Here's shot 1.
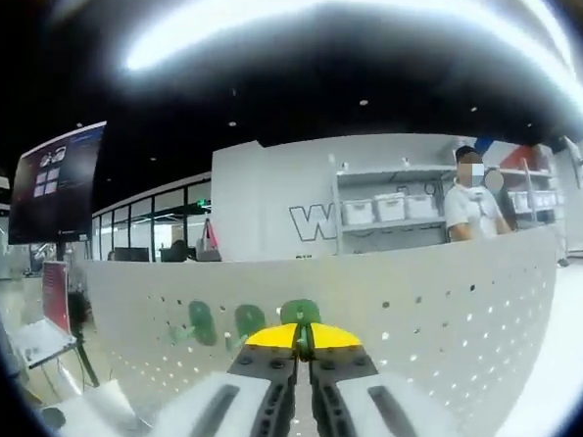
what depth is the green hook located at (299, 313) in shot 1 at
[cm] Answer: It's about 12.0 centimetres away.
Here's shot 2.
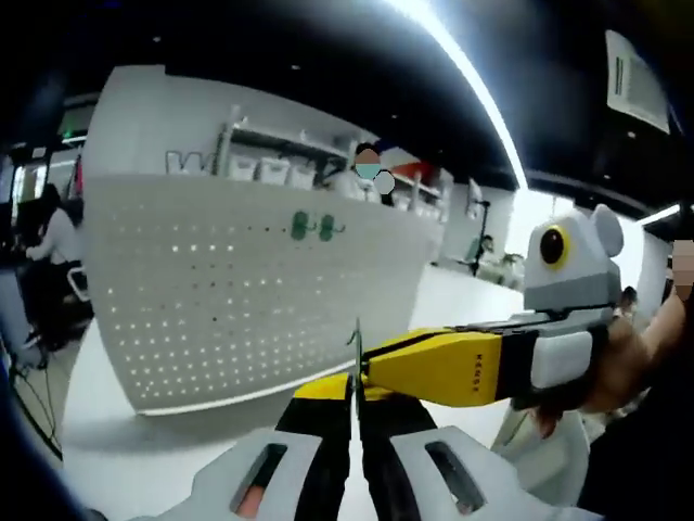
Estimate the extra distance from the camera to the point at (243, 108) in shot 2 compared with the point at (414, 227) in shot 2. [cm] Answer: 154.5 centimetres more distance.
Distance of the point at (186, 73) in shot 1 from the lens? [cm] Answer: The camera is 149.2 centimetres from the point at (186, 73) in shot 1.
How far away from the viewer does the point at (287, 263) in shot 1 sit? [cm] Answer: I'd say 14.6 centimetres.
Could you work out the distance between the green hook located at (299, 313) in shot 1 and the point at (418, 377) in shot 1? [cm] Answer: approx 12.7 centimetres
